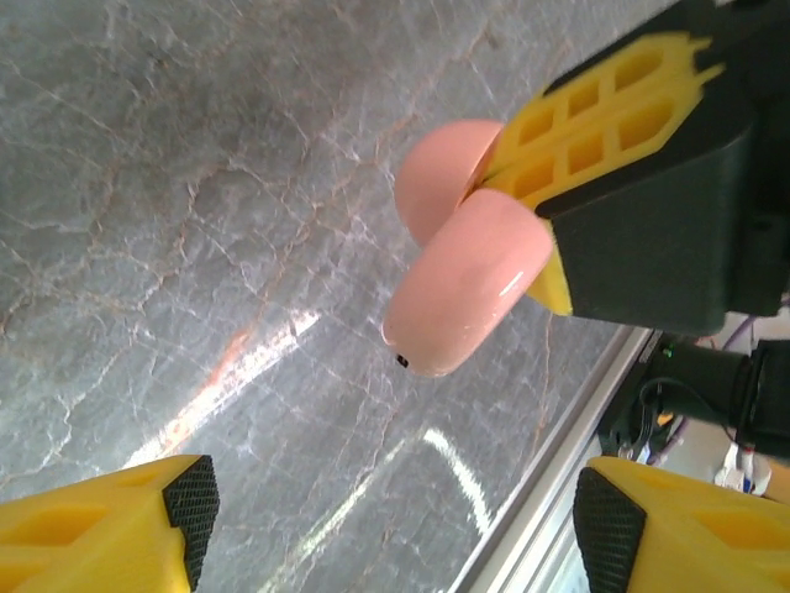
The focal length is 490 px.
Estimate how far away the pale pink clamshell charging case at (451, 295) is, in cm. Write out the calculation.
True size ≈ 3.6 cm
Edge pixels: (399, 355), (527, 209)
Apparent size = √((527 − 399)² + (355 − 209)²) = 194 px
Distance = focal length × true size ÷ apparent size = 490 × 3.6 ÷ 194 = 9.1 cm
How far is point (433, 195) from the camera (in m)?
0.100
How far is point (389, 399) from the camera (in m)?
0.211
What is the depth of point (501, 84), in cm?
23.7
